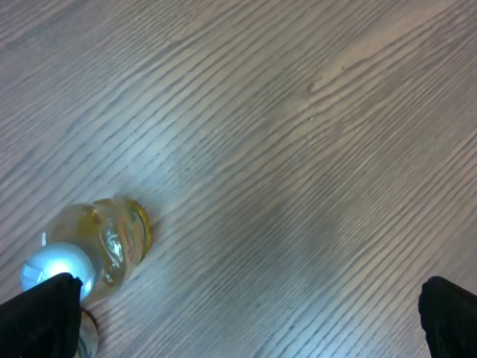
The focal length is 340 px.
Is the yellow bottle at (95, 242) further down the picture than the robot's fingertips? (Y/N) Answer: N
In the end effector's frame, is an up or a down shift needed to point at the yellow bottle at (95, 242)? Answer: down
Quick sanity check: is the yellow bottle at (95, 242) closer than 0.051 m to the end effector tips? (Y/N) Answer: N
